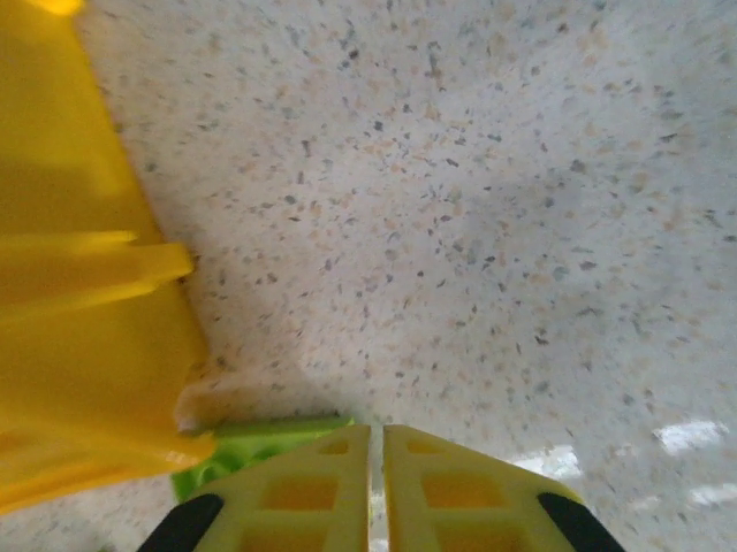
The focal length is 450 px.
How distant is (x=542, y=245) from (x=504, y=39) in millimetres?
52

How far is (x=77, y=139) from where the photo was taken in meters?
0.126

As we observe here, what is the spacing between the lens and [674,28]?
3.92 inches

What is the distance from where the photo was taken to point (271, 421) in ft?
0.479

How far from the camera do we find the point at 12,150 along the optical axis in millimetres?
105

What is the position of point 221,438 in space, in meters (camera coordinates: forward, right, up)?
(0.138, -0.046, -0.049)

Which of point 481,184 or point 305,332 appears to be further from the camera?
point 305,332

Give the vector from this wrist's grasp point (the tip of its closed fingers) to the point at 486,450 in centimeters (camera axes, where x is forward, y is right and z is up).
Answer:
(3.4, 3.1, -1.3)

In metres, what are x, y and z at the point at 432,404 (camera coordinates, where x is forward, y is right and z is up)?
(0.129, 0.018, -0.036)

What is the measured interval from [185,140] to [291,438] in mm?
97

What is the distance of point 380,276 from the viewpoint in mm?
128

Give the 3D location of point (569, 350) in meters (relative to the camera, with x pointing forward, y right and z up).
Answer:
(0.116, 0.052, -0.018)

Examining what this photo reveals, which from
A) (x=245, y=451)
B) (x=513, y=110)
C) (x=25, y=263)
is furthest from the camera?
(x=245, y=451)

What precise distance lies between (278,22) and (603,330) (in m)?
0.121

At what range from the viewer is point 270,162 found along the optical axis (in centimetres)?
13.3

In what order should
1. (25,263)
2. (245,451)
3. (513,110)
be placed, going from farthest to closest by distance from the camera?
1. (245,451)
2. (513,110)
3. (25,263)

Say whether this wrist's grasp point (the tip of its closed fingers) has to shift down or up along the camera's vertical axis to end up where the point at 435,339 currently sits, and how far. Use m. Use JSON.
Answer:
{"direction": "up", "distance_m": 0.018}

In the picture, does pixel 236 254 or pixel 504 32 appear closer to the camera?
pixel 504 32

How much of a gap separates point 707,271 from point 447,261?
6.1 cm

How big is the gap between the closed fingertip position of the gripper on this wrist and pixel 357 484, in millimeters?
28

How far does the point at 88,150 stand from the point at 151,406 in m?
0.076

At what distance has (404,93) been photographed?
11.9 centimetres

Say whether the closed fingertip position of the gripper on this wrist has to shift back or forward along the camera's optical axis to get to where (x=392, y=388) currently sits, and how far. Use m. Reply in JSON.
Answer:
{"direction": "forward", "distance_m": 0.039}

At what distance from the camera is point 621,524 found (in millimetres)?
119

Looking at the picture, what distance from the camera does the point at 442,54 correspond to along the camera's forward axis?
11.5cm

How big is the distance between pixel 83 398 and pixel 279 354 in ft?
0.184
